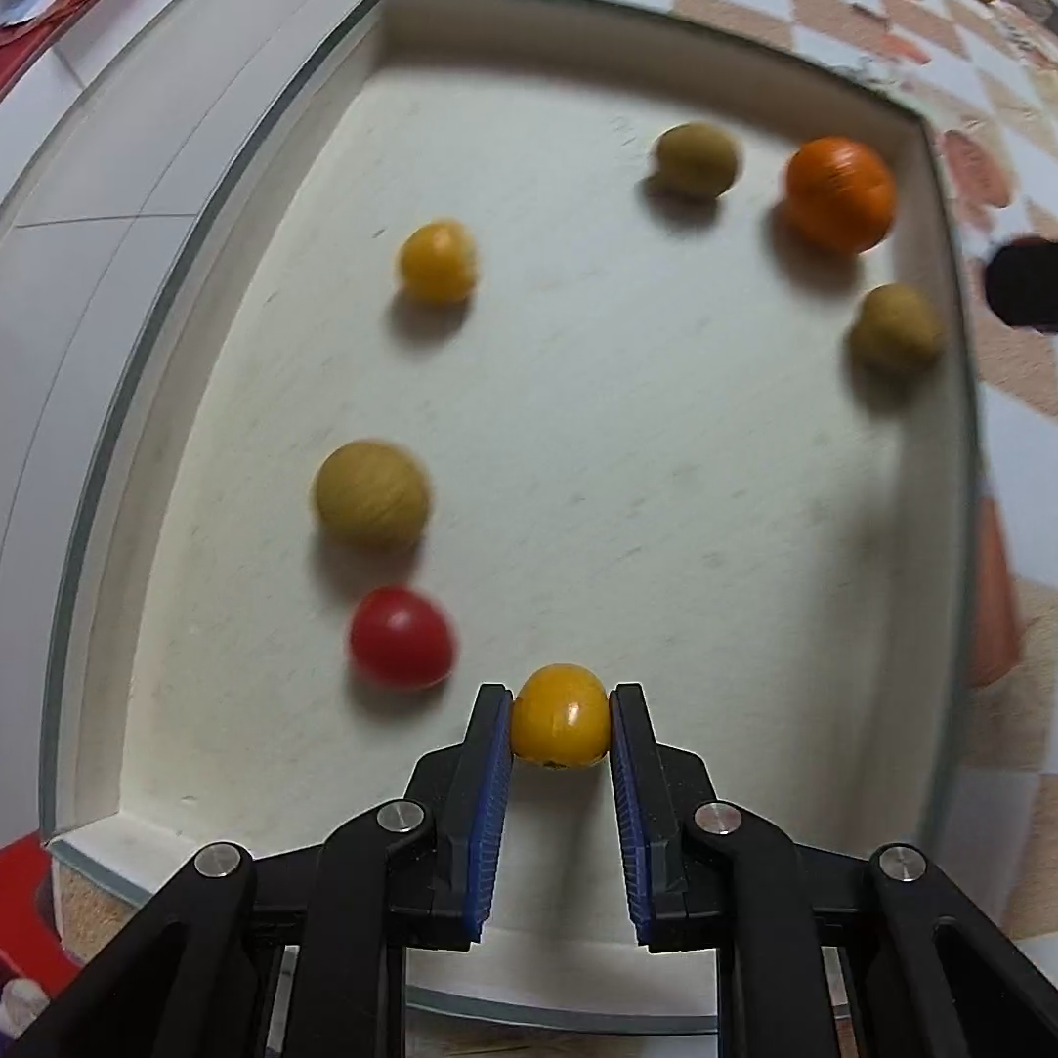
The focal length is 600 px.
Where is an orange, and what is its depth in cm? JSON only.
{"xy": [840, 190], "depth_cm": 14.2}
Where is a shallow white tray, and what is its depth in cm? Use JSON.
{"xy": [678, 499], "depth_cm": 15.2}
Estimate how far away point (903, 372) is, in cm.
15.4
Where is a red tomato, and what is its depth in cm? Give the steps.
Pixel: (401, 636)
Opposite edges: (352, 622), (454, 656)
Span in pixels = √((454 − 352)² + (656 − 622)²) = 108 px
Actual span ≈ 2.3 cm
Distance from the camera = focal length × actual span / span in pixels = 600 × 2.3 / 108 = 12.8 cm
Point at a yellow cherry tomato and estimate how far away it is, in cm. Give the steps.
Pixel: (564, 706)
Opposite edges: (560, 663), (560, 766)
Span in pixels = 766 − 663 = 103 px
Actual span ≈ 2.1 cm
Distance from the camera = focal length × actual span / span in pixels = 600 × 2.1 / 103 = 12.2 cm
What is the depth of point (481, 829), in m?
0.077
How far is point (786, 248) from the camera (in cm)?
16.9
